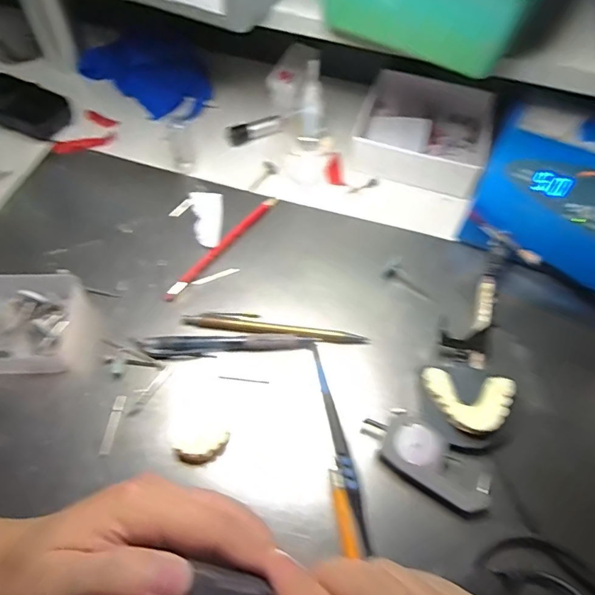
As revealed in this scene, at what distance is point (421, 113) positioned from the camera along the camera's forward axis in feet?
1.636

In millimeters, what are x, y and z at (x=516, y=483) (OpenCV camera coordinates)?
(152, 130, 303)

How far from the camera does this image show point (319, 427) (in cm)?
33.5

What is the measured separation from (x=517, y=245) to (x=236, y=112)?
0.331m

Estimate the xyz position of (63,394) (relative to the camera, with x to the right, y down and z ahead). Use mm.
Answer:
(-176, 73, 330)

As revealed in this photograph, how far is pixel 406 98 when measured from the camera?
49.8 cm

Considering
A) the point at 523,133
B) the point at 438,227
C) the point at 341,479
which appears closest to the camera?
the point at 341,479

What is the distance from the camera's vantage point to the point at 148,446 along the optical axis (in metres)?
0.313

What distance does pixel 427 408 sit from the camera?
31.8 centimetres

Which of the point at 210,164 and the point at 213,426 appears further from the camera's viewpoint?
the point at 210,164

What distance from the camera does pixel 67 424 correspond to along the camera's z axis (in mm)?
319

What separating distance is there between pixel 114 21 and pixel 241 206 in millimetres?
304

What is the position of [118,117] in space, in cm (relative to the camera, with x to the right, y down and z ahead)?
(-19.9, -19.9, 50.5)

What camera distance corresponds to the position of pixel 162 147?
1.568 feet

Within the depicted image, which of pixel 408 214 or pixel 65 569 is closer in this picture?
pixel 65 569

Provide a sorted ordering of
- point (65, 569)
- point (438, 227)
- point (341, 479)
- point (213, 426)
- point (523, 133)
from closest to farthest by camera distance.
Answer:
point (65, 569) < point (341, 479) < point (213, 426) < point (523, 133) < point (438, 227)

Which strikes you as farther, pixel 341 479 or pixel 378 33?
pixel 378 33

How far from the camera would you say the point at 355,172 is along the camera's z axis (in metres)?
0.463

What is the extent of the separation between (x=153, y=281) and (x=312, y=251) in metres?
0.144

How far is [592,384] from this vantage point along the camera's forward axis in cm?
49.2

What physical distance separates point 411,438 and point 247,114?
0.395m

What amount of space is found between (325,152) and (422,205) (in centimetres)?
11.6

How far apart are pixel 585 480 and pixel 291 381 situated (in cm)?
34.6
